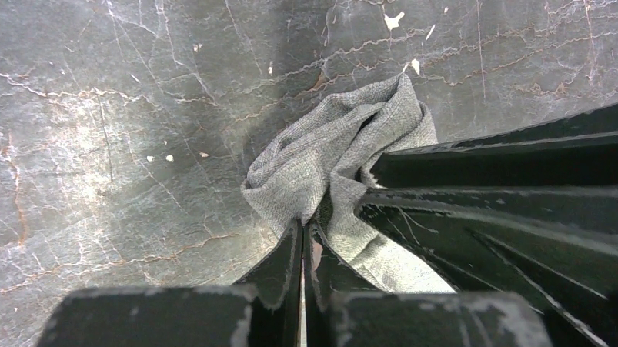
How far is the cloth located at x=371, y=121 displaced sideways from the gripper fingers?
Around 3 cm right.
